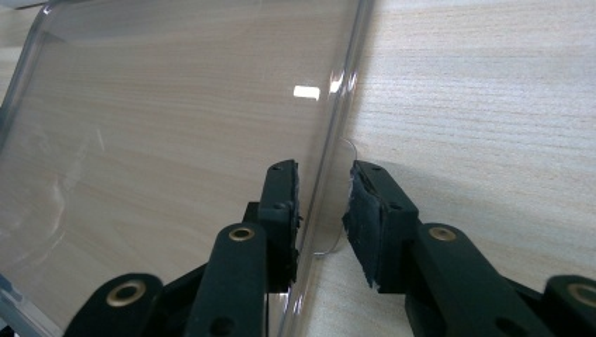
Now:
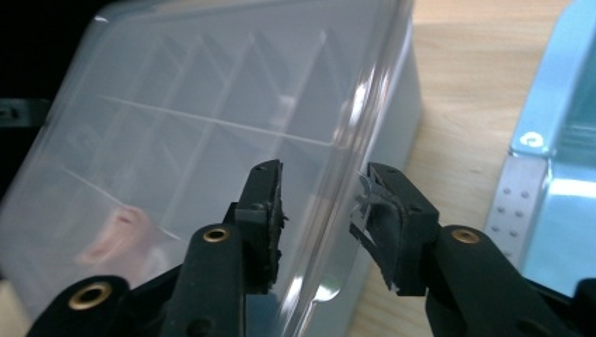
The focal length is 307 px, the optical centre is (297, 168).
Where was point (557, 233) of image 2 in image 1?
out of view
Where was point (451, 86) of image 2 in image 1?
out of view
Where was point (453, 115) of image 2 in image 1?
out of view
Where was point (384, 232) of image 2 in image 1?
on the gripper
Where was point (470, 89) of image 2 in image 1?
out of view
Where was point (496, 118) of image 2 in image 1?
out of view
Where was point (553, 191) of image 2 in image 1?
out of view
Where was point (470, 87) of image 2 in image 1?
out of view
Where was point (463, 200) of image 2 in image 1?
out of view
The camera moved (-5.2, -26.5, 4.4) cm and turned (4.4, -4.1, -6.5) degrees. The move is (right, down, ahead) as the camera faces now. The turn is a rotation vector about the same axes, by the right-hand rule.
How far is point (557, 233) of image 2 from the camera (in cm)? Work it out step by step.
Same point in image 1: out of view, so can't triangulate
Depth by eye ≈ 14.5 cm
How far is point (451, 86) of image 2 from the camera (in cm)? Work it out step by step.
Same point in image 1: out of view, so can't triangulate
Depth by eye ≈ 20.0 cm
